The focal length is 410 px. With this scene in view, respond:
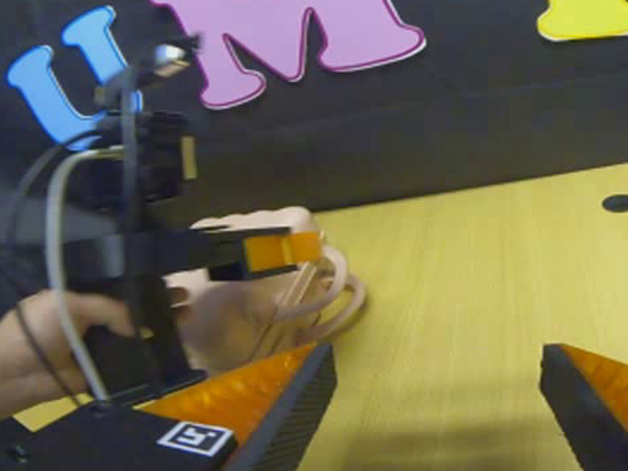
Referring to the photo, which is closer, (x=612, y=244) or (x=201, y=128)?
(x=612, y=244)

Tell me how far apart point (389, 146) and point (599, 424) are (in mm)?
592

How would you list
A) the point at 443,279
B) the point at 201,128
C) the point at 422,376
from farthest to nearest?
the point at 201,128 > the point at 443,279 > the point at 422,376

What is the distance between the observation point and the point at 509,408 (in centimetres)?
29.5

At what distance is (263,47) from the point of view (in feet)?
1.742

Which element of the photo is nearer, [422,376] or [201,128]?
[422,376]

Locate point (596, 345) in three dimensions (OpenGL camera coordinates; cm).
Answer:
(25.4, -12.4, -29.9)

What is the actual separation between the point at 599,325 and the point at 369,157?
451 mm

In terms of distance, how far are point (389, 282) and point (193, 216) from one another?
19.86 inches

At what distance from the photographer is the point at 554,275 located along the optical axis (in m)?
0.404

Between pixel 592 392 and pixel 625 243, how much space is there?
418 millimetres

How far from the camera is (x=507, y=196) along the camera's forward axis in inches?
22.92

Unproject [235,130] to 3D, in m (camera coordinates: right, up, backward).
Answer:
(-0.141, 0.195, -0.660)

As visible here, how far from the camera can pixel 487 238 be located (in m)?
0.520

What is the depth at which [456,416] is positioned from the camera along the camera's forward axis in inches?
12.42

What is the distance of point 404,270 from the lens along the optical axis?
54.2cm

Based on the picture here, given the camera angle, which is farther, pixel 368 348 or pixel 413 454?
pixel 368 348

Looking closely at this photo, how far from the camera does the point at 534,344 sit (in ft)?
1.118

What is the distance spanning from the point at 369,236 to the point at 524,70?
0.375 meters

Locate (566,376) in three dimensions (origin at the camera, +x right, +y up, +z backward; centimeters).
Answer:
(7.7, -5.3, -10.3)

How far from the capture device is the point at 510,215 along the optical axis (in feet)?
1.774

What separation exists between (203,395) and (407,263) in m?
0.470

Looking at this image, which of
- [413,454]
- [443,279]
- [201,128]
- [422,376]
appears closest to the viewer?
[413,454]
